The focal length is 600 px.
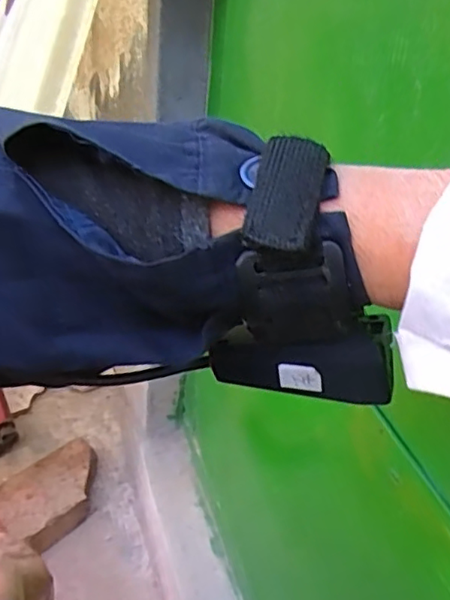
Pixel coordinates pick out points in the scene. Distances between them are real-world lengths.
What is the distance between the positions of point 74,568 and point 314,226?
832 millimetres

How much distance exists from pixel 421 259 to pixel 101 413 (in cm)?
97.7

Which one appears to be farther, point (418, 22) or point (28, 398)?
point (28, 398)

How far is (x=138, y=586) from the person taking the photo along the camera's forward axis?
858 mm

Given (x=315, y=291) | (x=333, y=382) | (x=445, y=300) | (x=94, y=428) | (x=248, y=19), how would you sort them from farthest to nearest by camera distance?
(x=94, y=428) → (x=248, y=19) → (x=333, y=382) → (x=315, y=291) → (x=445, y=300)

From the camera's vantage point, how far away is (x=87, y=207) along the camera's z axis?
201 mm

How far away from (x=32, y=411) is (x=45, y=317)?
37.69 inches

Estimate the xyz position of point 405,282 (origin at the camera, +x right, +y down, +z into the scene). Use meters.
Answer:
(0.056, -0.006, 0.181)

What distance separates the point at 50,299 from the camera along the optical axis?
20.3cm

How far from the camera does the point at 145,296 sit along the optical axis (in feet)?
0.66

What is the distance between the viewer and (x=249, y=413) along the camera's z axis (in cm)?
91.5

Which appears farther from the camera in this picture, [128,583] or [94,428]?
[94,428]

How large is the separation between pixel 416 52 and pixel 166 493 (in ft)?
2.38

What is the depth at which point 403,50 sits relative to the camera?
12.76 inches

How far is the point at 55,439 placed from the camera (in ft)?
3.48

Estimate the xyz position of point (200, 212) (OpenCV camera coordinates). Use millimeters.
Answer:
(-8, -29, 194)

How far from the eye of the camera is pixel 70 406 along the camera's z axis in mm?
1105

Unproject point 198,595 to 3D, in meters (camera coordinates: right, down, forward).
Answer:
(-0.030, 0.353, 0.768)

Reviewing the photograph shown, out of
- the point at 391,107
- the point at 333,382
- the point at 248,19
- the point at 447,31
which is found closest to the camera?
the point at 333,382

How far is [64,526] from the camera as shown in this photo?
908 millimetres

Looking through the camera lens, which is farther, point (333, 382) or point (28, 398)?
point (28, 398)
